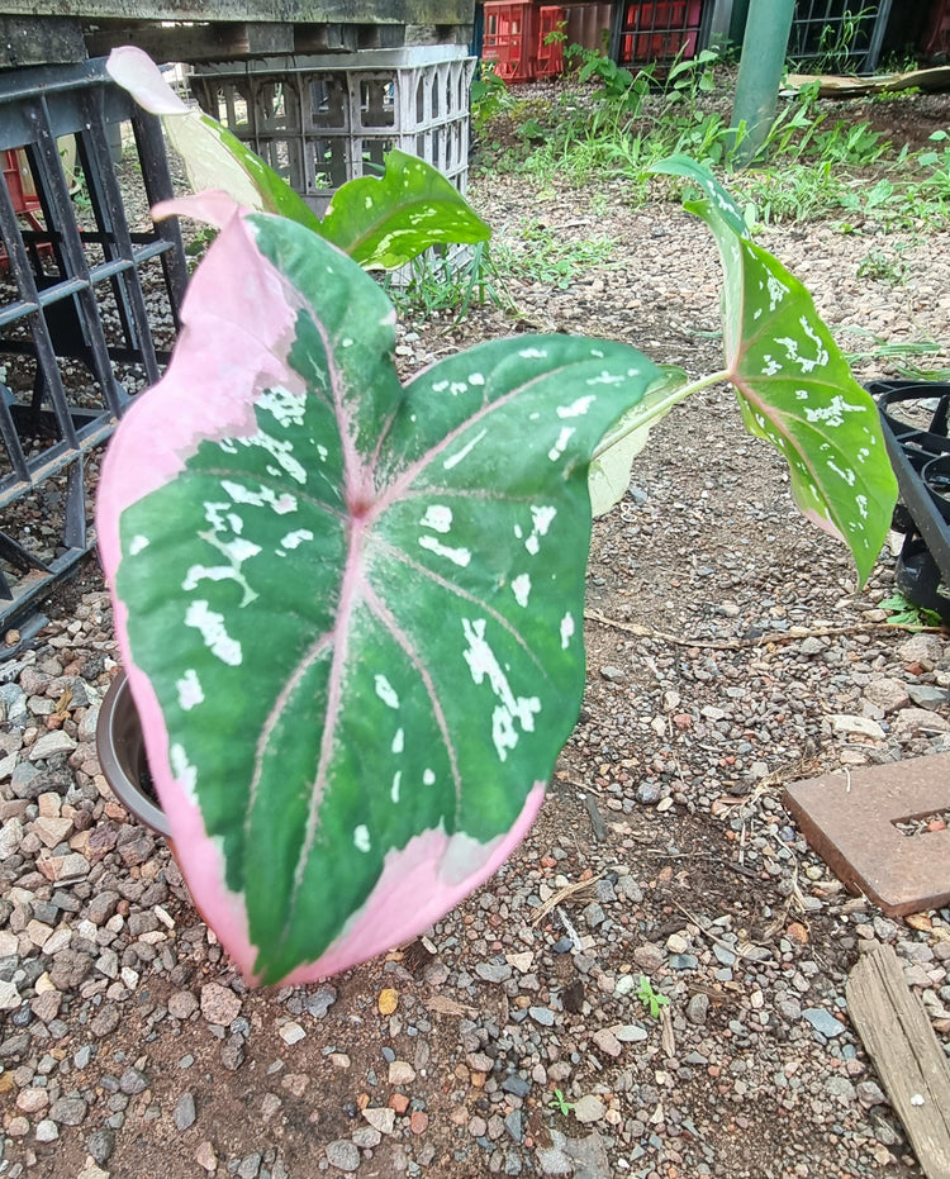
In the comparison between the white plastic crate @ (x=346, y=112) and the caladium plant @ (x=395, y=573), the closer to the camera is the caladium plant.
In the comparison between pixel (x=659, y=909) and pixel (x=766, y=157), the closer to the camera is pixel (x=659, y=909).
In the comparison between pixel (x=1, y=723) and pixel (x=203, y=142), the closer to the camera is pixel (x=203, y=142).
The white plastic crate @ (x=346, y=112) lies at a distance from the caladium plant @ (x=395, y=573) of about 49 in.
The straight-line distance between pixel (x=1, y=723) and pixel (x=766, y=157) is 73 in.
